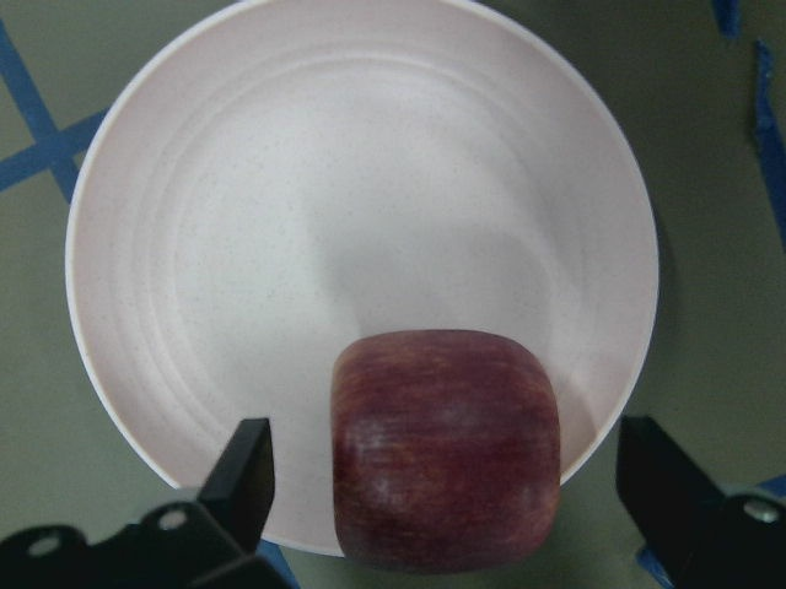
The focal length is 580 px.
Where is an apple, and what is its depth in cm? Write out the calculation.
Position in the image: (446, 422)
Endpoints: (333, 451), (559, 451)
Size in the image = 559 - 333 = 226 px
Real size ≈ 6.3 cm
Distance from the camera = focal length * real size / size in the image = 580 * 6.3 / 226 = 16.2 cm
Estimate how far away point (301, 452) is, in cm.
22.7
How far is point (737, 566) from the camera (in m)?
0.080
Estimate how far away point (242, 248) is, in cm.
21.2
